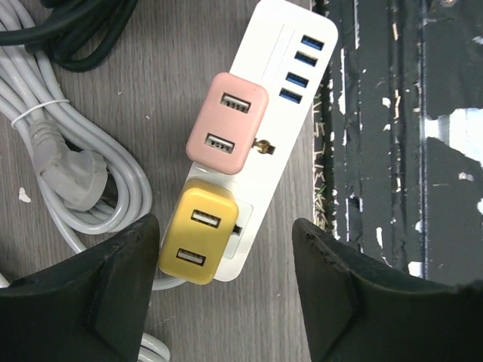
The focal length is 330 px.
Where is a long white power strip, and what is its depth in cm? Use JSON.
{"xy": [289, 41], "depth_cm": 17.7}
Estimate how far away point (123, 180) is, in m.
0.195
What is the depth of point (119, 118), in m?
0.209
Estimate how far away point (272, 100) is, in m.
0.179
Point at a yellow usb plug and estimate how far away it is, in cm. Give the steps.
Pixel: (200, 230)
Opposite edges: (171, 221), (226, 243)
Span in the image = √((226 - 171)² + (243 - 221)²) = 59 px
Real span ≈ 2.5 cm
Distance from the camera = focal length · real span / span in the image = 330 · 2.5 / 59 = 14.0 cm
